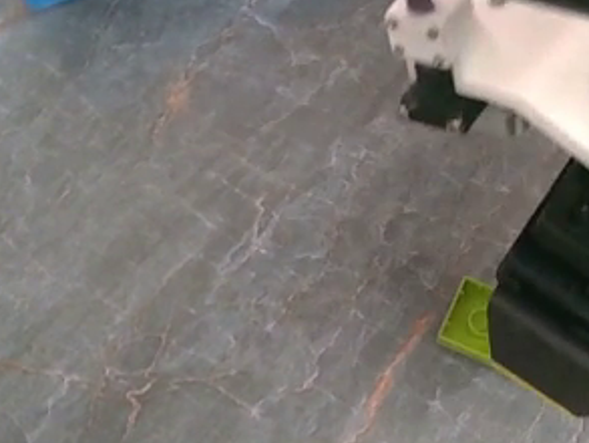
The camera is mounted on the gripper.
distance from camera to point [276, 373] - 34.9 cm
point [421, 190] range from camera - 38.3 cm
depth to point [316, 164] - 39.3 cm
point [210, 333] z-depth - 36.0 cm
point [286, 373] z-depth - 34.9 cm
